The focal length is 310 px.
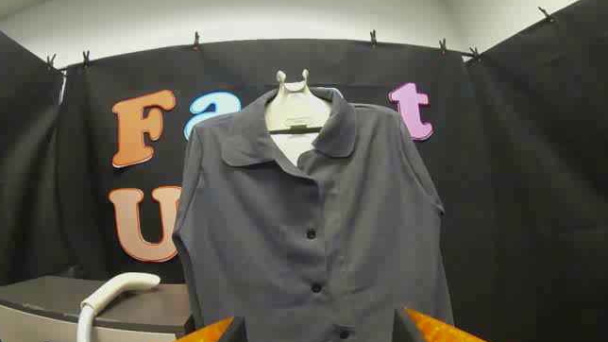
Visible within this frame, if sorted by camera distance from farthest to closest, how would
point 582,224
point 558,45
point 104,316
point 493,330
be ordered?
point 493,330 > point 558,45 > point 582,224 > point 104,316

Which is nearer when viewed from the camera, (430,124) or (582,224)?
(582,224)

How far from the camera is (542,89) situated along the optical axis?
1043 mm

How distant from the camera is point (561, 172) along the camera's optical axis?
37.21 inches

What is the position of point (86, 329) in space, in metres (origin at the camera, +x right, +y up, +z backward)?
(-0.385, -0.300, -0.365)

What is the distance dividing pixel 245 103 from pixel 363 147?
815mm

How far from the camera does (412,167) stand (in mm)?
542

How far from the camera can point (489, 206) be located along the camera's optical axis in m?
1.229

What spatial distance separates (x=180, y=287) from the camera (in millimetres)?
686

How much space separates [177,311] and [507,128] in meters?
1.491

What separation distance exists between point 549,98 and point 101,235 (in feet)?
6.737

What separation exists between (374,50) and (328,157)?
105.1 cm

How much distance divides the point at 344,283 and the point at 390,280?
0.081 metres

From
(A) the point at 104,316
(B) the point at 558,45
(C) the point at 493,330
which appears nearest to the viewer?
(A) the point at 104,316

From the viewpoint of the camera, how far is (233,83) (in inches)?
49.45

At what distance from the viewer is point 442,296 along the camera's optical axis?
476mm

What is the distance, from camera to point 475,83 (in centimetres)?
139.4

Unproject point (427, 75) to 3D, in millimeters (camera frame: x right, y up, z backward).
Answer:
(583, 540, -1343)

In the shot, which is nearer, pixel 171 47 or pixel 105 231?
pixel 105 231

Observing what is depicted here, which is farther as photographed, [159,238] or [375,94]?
[375,94]

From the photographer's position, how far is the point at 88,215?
1088 mm

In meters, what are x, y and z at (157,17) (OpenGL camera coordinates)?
(-1.047, 1.266, -1.762)

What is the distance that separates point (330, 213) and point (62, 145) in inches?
53.02
